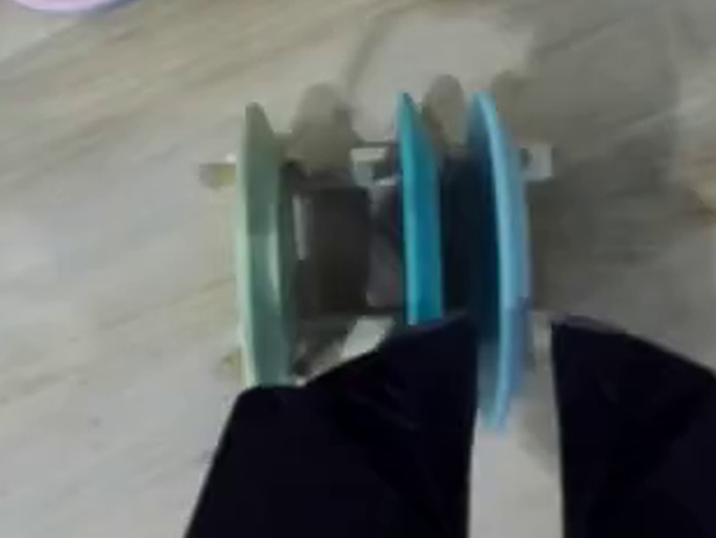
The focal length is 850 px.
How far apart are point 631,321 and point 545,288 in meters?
0.038

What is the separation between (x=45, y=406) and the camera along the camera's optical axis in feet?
1.266

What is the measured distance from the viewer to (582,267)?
0.340 metres

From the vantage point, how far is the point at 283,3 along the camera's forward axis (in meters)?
0.348

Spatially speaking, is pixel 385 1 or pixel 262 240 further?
pixel 385 1

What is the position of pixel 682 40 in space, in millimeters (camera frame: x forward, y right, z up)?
(322, 128, 91)

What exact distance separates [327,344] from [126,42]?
5.73 inches

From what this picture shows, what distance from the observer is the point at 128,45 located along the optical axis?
361 mm

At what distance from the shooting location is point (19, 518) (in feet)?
1.294

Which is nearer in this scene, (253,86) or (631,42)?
(631,42)

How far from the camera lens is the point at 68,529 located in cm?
39.1

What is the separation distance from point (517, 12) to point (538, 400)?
0.521ft

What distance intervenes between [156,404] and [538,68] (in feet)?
0.697

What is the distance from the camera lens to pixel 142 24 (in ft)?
1.179

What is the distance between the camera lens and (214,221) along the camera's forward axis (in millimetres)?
364

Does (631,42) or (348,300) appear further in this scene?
(348,300)

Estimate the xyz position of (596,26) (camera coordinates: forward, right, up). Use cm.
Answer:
(32.8, 9.4, 9.7)

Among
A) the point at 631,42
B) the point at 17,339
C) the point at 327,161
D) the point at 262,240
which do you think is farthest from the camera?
the point at 17,339

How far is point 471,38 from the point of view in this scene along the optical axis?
33.7 cm

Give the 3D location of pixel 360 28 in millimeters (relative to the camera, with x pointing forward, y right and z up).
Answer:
(344, 2, 96)

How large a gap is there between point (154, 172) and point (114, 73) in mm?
42

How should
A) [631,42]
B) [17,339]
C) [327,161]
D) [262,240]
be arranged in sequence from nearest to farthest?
1. [262,240]
2. [631,42]
3. [327,161]
4. [17,339]

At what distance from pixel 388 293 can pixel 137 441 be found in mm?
126
